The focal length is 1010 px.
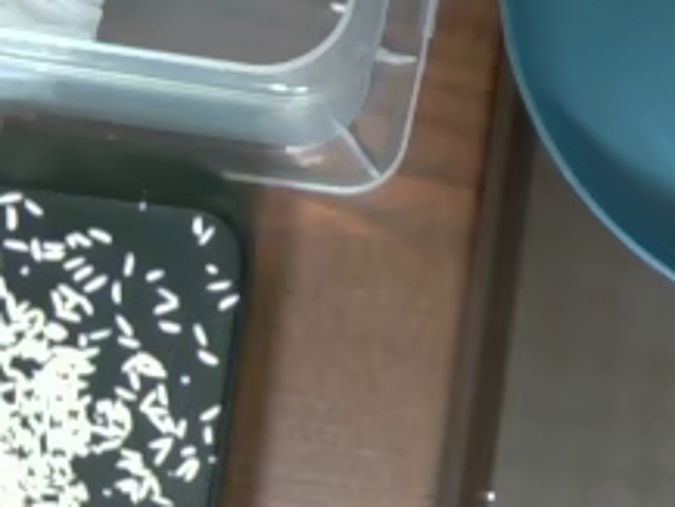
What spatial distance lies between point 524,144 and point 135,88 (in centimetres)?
11.3

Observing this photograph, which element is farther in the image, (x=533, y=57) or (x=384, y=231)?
(x=384, y=231)

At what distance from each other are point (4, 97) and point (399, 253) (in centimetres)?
11.8

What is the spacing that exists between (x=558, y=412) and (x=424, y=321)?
0.050 m

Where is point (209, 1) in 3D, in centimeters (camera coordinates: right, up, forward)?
(-3.7, 7.7, 32.6)

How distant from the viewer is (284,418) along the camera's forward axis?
31.5cm

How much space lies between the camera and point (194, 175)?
0.323m

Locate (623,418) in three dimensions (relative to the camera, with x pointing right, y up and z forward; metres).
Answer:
(0.088, -0.051, 0.303)

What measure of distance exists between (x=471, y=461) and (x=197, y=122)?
5.03 inches

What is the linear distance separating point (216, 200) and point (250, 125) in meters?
0.029

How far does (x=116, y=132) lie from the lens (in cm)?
32.5

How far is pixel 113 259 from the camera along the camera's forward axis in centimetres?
32.2

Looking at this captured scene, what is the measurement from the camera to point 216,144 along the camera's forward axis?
1.055ft

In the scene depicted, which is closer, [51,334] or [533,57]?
[533,57]

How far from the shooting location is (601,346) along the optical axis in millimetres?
307

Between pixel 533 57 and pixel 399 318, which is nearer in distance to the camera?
pixel 533 57

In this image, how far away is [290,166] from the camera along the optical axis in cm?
32.1

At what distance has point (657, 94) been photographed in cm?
31.1

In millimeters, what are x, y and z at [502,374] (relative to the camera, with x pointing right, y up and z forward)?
(50, -37, 308)

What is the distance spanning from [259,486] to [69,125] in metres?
0.120

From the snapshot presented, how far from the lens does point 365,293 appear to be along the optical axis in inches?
12.48
